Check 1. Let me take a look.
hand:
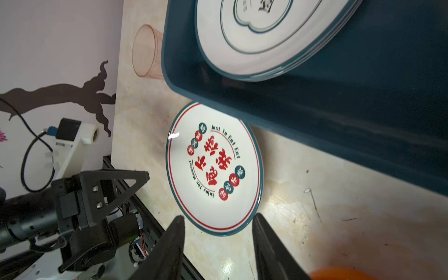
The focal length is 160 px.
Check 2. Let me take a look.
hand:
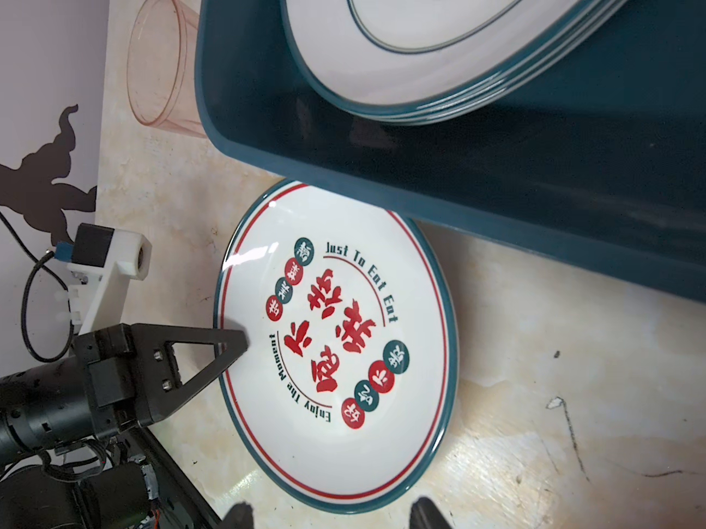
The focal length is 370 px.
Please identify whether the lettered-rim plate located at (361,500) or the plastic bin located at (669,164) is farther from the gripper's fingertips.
the plastic bin
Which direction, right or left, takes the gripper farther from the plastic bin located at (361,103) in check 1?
left
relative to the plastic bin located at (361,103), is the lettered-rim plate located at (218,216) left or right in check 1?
left
